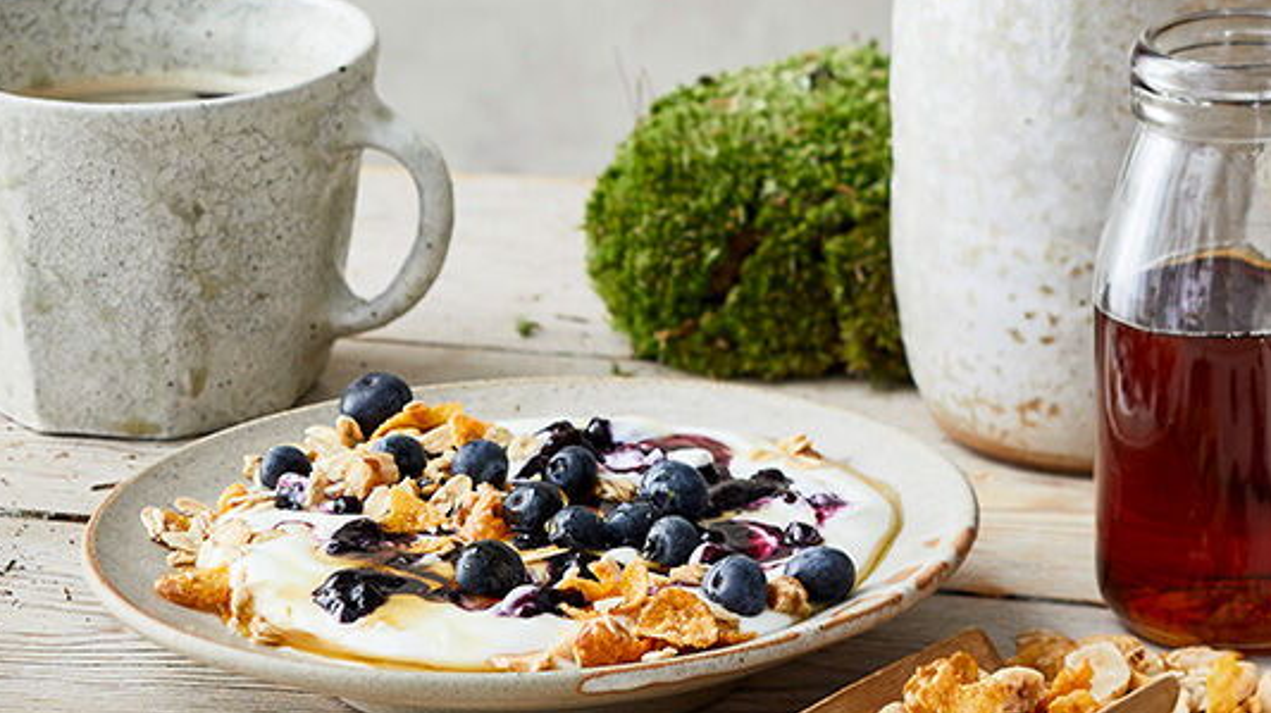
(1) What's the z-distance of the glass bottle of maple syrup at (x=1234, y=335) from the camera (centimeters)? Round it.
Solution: 91 centimeters
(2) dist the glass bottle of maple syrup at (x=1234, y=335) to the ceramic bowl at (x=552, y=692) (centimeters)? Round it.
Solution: 17 centimeters
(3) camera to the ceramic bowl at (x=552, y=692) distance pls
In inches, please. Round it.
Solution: 33 inches
